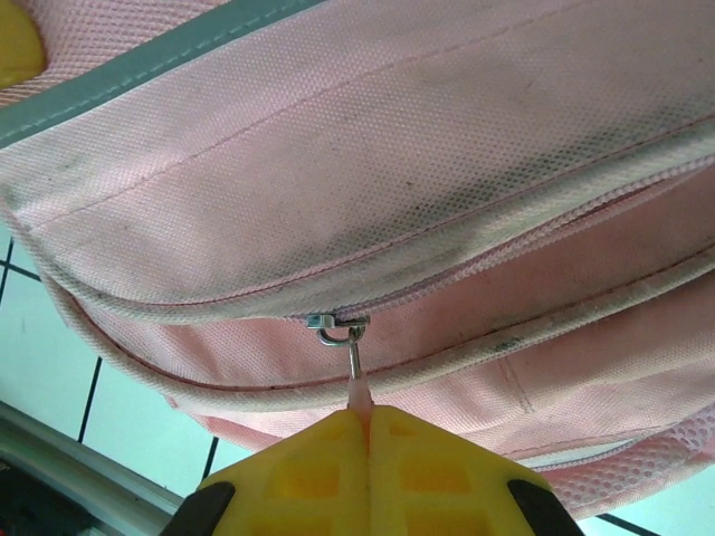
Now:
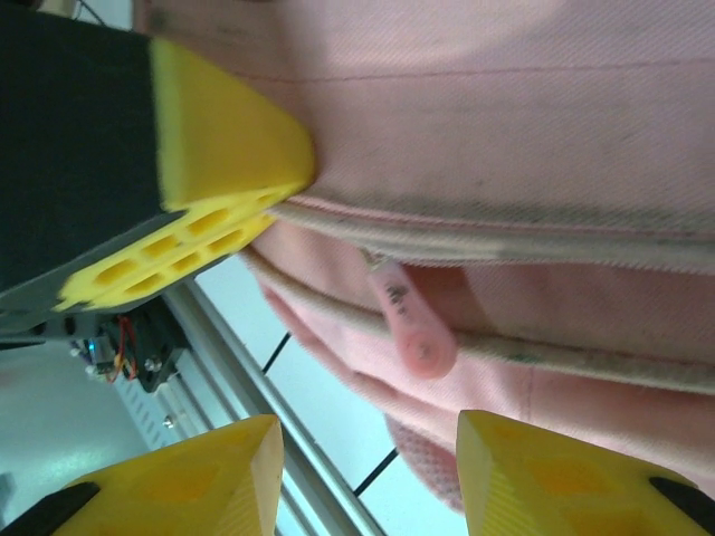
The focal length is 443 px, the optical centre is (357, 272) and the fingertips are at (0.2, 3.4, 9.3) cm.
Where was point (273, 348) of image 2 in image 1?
[202, 472]
